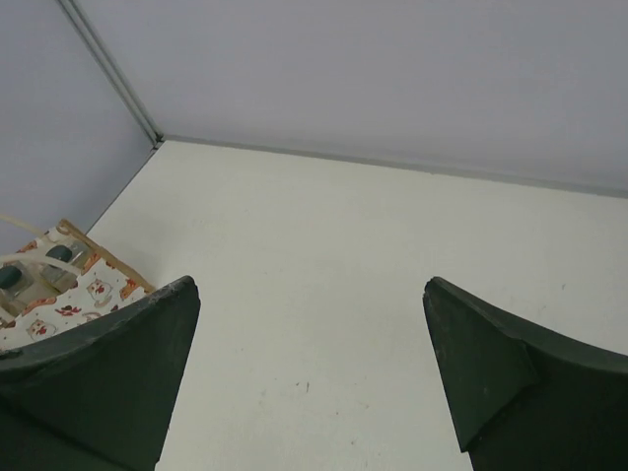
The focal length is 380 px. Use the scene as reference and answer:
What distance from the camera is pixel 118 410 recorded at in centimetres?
8.9

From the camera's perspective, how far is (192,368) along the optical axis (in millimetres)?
609

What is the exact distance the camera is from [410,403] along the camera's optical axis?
20.29 inches

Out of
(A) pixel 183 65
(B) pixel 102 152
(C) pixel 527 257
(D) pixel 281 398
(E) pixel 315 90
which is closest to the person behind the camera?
(D) pixel 281 398

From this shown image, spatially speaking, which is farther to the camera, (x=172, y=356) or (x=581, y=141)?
(x=581, y=141)

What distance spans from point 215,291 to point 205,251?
99 mm

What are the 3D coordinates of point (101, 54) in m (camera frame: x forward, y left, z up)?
(0.877, 0.490, 0.416)

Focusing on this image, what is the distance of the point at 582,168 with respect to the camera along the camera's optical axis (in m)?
0.662

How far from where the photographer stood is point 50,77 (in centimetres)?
80.6

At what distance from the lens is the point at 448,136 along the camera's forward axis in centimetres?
71.6

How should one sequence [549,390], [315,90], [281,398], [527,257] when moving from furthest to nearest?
[315,90], [527,257], [281,398], [549,390]

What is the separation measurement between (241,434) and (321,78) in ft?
2.025

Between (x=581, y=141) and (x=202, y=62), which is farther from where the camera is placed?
(x=202, y=62)

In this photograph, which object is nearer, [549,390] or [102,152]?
[549,390]

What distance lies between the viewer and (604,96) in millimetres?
560

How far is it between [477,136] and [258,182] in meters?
0.450

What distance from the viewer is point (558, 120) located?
614 millimetres

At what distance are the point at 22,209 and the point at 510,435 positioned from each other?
3.233 feet

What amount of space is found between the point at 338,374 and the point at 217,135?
67.6 cm

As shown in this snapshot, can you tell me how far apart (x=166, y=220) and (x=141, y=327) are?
78.4cm

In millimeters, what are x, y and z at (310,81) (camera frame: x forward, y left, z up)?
(739, 8, 297)

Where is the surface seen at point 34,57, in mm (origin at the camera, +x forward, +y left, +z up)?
(772, 564, 359)

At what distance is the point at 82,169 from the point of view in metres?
0.912
